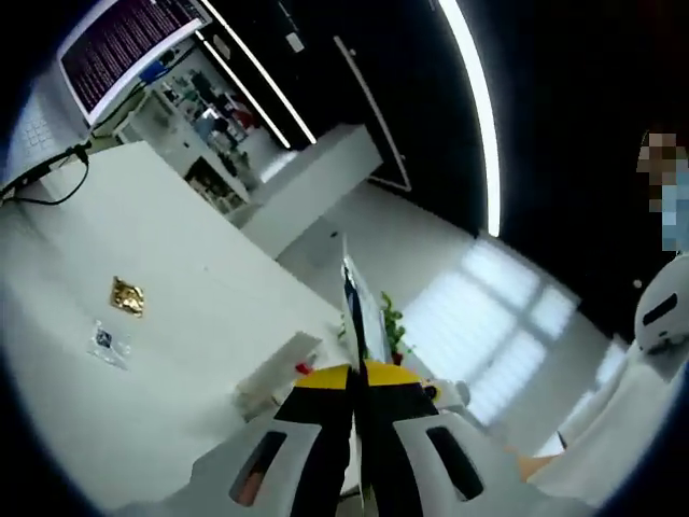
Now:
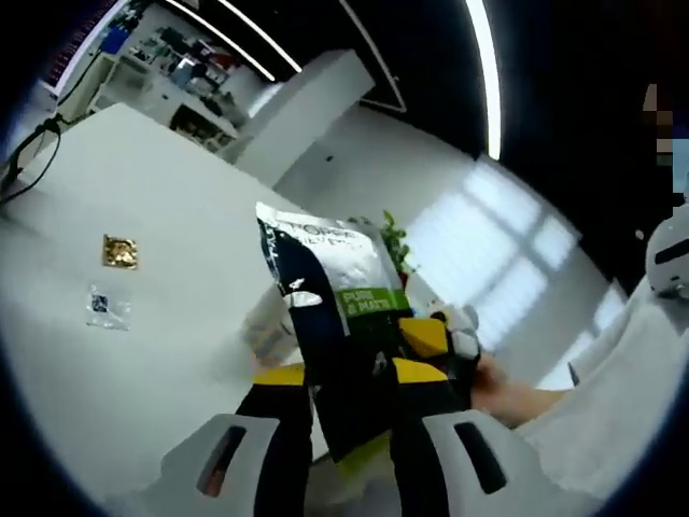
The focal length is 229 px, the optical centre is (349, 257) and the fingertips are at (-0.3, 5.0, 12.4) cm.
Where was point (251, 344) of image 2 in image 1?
[240, 408]
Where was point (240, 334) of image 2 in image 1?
[231, 397]
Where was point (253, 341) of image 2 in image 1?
[242, 407]
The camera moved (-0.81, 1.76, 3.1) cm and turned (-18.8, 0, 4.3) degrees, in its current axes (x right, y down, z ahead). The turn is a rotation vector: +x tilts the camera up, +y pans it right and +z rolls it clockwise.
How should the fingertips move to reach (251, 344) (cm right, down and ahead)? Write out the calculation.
Same point in image 1: (240, 408)
Lens distortion: too large to triangulate
Depth: about 31.2 cm
Right of the camera: about -15.1 cm
Down from the camera: about 13.4 cm
Offset = (right, down, depth) - fingertips = (-15.1, 13.4, 31.2) - (-0.3, 5.0, 12.4) = (-14.8, 8.4, 18.8) cm
Is that point where the fingertips would close? no
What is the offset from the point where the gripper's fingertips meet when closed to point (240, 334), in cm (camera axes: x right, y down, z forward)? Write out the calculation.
Same point in image 1: (231, 397)
Lens distortion: too large to triangulate
Depth: about 31.3 cm
Right of the camera: about -16.9 cm
Down from the camera: about 12.0 cm
Offset = (right, down, depth) - fingertips = (-16.9, 12.0, 31.3) - (-0.3, 5.0, 12.4) = (-16.6, 7.0, 18.9) cm
Is that point where the fingertips would close? no
